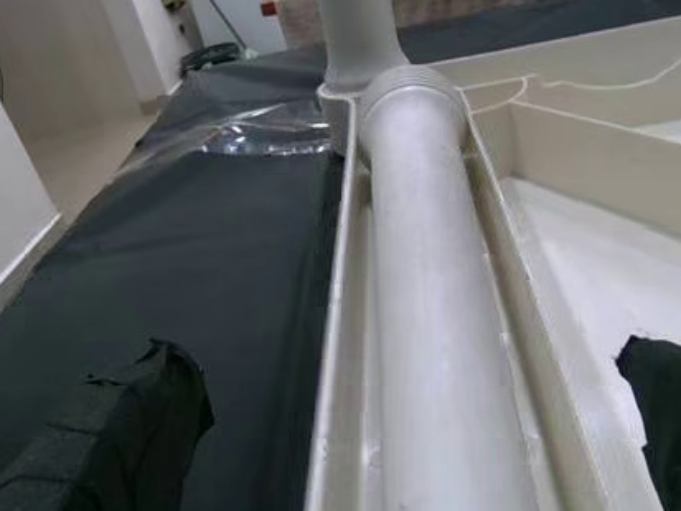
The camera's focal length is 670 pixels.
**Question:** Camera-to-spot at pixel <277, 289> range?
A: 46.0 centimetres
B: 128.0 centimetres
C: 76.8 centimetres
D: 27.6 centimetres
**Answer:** D

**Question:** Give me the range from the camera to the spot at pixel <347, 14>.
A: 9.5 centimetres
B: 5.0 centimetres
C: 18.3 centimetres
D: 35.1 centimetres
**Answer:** D

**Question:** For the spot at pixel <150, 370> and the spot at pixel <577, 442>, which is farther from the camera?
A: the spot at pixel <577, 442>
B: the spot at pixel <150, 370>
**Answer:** A

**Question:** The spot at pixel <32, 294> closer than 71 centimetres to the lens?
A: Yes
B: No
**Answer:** A

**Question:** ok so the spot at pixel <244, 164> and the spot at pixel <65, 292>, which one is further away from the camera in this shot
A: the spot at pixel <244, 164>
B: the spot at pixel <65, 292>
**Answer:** A

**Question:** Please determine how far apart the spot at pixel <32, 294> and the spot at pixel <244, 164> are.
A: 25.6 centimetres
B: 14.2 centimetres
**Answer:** B

